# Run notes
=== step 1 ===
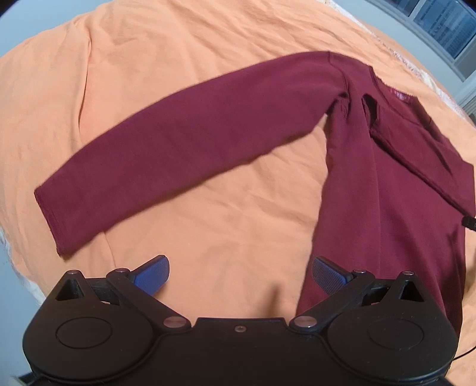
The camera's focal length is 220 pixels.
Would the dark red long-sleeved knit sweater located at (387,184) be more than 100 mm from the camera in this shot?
yes

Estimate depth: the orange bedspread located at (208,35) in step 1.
Estimated at 331 mm.

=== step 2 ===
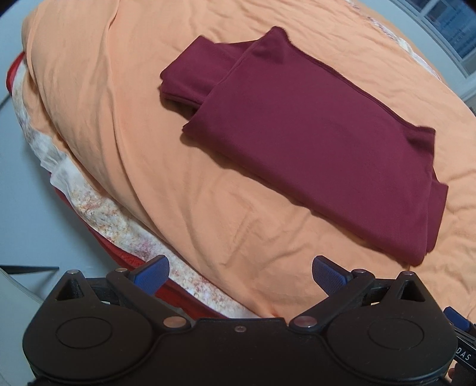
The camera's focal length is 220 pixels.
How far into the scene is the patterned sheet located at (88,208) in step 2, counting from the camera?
Depth: 277 mm.

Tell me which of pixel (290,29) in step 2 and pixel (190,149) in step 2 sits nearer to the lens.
That would be pixel (190,149) in step 2.

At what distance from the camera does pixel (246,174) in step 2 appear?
It's roughly 267 mm from the lens.

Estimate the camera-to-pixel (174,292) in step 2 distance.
It's 253 mm away.

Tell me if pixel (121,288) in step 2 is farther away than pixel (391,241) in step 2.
no

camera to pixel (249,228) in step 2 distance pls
Its depth is about 247 mm.

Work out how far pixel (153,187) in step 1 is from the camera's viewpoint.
Its depth is about 219 mm.

